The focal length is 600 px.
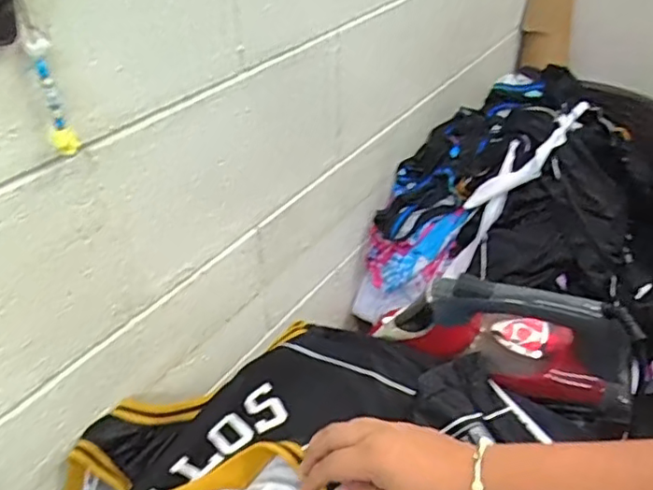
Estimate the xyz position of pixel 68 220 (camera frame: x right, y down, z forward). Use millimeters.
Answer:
(-233, -22, 551)

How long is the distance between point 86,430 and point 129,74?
1.243ft

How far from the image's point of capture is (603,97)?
3.540ft

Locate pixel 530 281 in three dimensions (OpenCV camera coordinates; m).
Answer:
(0.339, 0.061, 0.978)

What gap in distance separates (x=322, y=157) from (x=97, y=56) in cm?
43.6

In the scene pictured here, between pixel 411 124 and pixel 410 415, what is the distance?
0.641 metres

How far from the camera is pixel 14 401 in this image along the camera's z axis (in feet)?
1.867

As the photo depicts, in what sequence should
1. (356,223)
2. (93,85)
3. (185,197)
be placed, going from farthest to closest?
(356,223) → (185,197) → (93,85)

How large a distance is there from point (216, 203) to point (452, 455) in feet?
1.352

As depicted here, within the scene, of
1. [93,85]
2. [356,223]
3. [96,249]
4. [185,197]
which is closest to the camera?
[93,85]

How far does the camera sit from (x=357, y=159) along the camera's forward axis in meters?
0.998

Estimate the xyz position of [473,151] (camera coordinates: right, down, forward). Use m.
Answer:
(0.269, -0.171, 1.082)

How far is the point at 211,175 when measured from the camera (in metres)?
0.677

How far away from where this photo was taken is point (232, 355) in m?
0.842

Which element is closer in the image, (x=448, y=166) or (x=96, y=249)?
(x=96, y=249)

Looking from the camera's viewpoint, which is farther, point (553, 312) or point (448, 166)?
point (448, 166)

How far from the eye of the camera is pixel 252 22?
2.130ft

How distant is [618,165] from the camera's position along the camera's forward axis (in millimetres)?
1089

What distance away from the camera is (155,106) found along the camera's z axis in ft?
1.907

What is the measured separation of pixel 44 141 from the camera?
493 millimetres

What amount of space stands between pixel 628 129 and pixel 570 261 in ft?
1.061

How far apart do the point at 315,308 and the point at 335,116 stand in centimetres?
35.0

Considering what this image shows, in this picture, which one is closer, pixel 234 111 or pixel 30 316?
pixel 30 316
